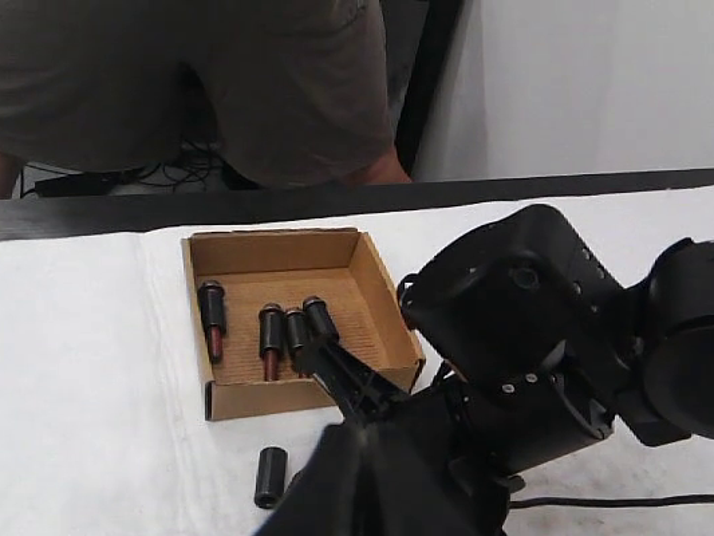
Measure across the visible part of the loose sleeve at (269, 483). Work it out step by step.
Physical span ≈ 3.6 cm
Endpoints: (267, 507), (274, 446)
Apparent span = sqrt((274 - 267)^2 + (507 - 446)^2) = 61 px
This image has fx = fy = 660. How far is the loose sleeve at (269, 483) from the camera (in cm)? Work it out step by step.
Distance = focal length * physical span / apparent span = 660 * 3.6 / 61 = 39.0 cm
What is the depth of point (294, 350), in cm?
48.1
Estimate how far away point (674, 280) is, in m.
0.281
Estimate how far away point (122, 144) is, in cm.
102.5
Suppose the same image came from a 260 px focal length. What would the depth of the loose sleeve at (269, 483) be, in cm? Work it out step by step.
Distance = focal length * physical span / apparent span = 260 * 3.6 / 61 = 15.3 cm
